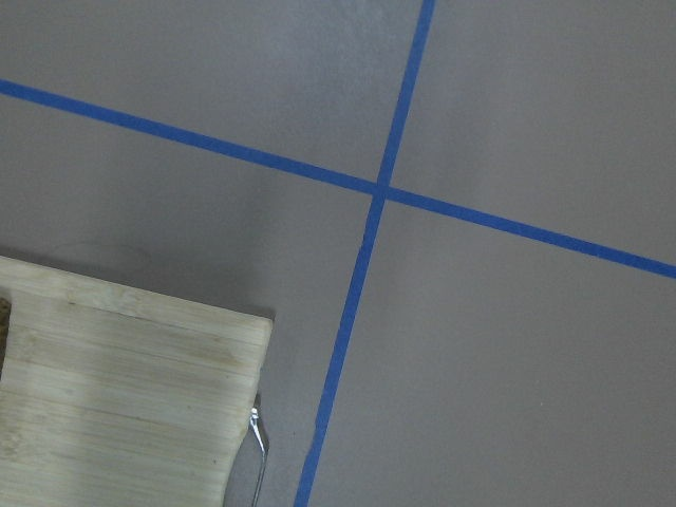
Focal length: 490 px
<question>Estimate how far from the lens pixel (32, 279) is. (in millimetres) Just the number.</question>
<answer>339</answer>
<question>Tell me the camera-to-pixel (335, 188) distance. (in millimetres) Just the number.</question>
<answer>379</answer>
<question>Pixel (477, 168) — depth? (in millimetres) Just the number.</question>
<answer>391</answer>
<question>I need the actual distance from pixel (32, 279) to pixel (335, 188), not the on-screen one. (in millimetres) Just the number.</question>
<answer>225</answer>
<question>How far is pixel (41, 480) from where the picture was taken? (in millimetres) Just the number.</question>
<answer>330</answer>
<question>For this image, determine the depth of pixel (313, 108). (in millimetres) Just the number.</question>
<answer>381</answer>
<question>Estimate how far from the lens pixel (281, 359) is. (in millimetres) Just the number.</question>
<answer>369</answer>
